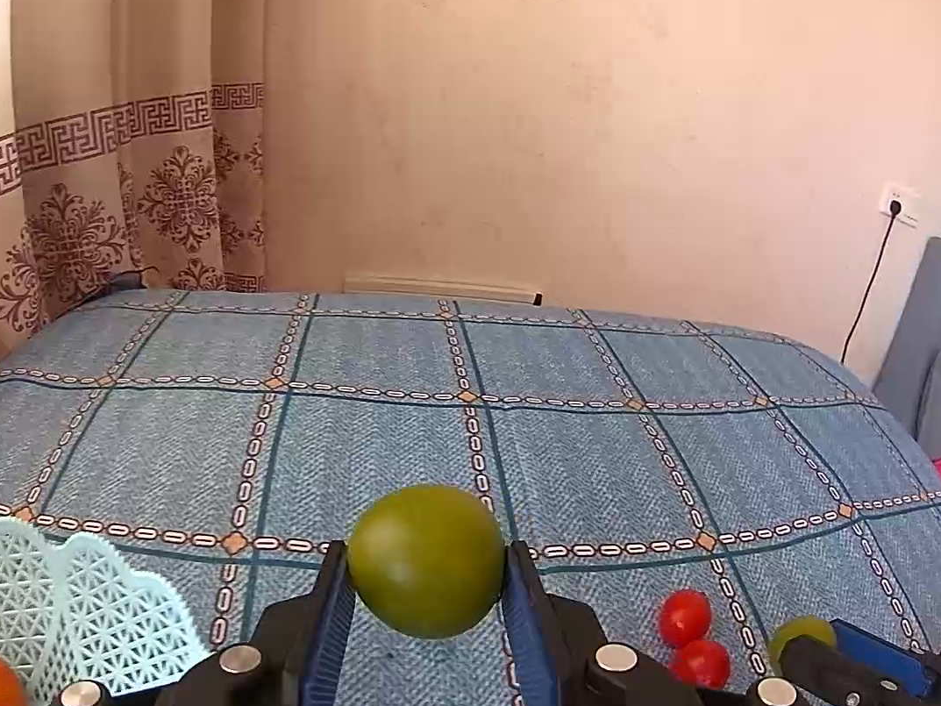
**With respect to the camera, is the large green tomato near 427,551 moved farther or closer when it's brought to the white lattice basket near 67,614?**
farther

**To get the large green tomato near 427,551 over to the white lattice basket near 67,614, would it have to go right or left in the image?**
left

**Can you confirm whether the large green tomato near 427,551 is narrower than 10mm? (Y/N)**
N

